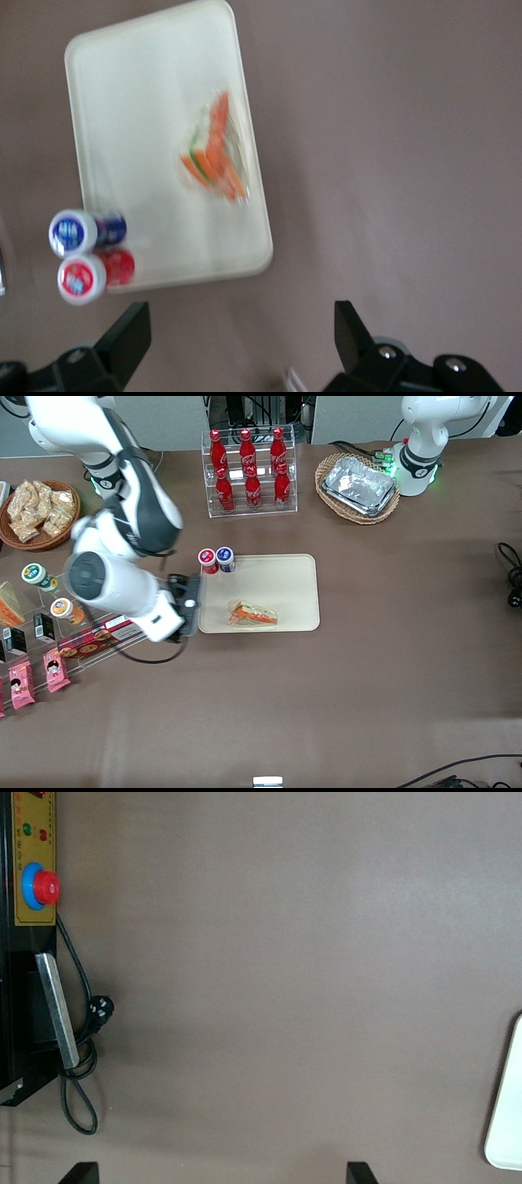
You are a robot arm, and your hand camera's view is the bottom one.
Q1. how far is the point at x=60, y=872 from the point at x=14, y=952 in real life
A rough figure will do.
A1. About 153 millimeters

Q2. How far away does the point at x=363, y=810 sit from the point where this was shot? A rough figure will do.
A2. About 571 millimeters

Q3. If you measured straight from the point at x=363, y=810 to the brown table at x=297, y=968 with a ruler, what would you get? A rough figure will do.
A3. About 225 millimeters

